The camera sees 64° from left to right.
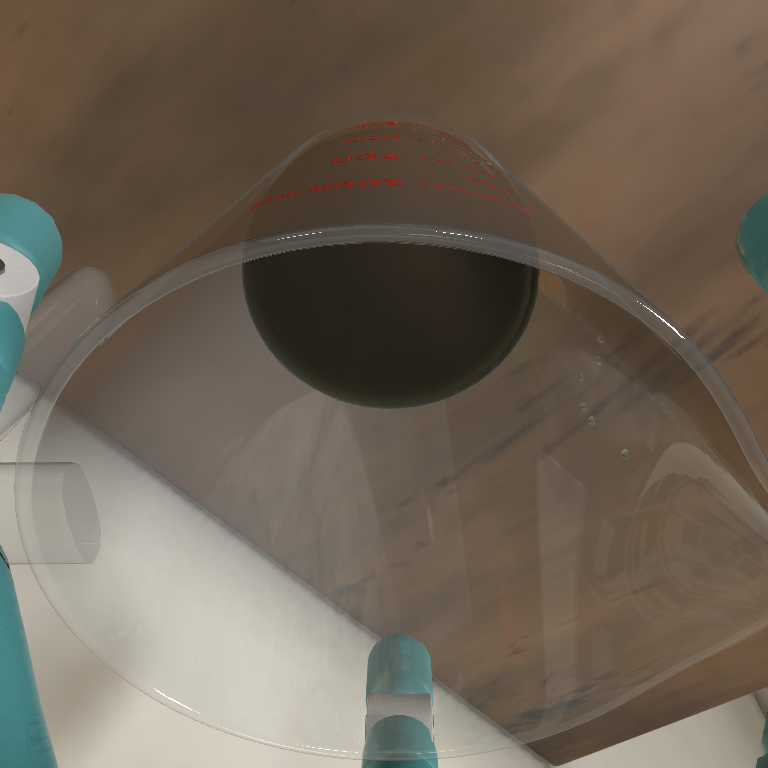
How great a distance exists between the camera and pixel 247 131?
0.204m

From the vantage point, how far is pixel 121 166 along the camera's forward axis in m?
0.210

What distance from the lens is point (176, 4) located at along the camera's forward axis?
0.185 m

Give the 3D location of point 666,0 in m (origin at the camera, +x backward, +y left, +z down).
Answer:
(-0.182, -0.083, -0.113)

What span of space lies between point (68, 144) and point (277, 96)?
0.073 m

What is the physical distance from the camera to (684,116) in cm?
19.9

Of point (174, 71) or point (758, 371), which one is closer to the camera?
point (174, 71)

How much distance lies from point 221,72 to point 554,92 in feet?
0.346

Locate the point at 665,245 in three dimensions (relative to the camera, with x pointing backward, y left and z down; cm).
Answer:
(-22.2, -10.1, -5.0)

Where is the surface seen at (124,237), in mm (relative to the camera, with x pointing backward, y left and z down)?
(-224, 94, -53)

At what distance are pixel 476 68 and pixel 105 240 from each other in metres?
0.142

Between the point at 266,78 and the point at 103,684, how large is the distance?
210mm

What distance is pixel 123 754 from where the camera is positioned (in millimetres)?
206

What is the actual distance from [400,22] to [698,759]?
0.790 m

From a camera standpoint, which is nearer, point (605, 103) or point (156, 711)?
point (605, 103)

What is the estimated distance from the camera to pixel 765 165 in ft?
0.678

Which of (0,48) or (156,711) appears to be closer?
(0,48)

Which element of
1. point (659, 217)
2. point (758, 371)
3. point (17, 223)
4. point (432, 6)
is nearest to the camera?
point (17, 223)

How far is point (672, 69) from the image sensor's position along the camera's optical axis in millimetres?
192

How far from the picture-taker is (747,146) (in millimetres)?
203

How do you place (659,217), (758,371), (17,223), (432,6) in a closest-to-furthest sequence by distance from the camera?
(17,223) < (432,6) < (659,217) < (758,371)

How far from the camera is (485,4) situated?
184mm

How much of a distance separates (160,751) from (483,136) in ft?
0.780
